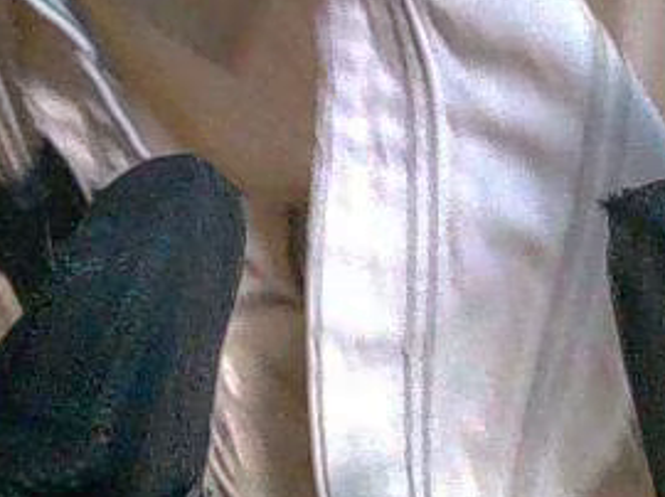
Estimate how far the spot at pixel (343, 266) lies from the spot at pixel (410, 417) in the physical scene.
approx. 4.4 cm
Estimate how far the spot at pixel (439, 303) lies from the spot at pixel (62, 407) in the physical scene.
approx. 19.5 cm
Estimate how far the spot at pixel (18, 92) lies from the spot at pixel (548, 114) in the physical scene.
approx. 13.0 cm
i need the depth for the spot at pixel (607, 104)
approx. 23.8 cm
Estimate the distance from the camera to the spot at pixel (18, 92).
approx. 24.5 cm
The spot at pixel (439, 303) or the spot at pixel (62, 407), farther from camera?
the spot at pixel (439, 303)
